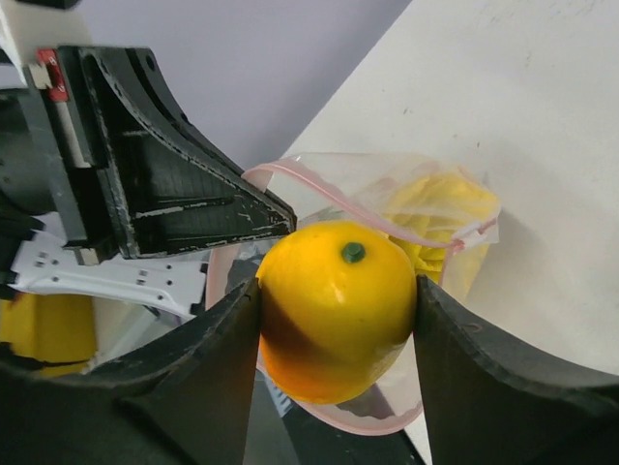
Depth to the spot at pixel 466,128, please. 49 centimeters
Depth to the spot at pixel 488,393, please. 7 centimeters
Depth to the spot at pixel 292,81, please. 72 centimeters
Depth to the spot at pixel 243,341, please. 11 centimeters
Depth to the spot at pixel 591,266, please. 35 centimeters
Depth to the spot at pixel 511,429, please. 6 centimeters
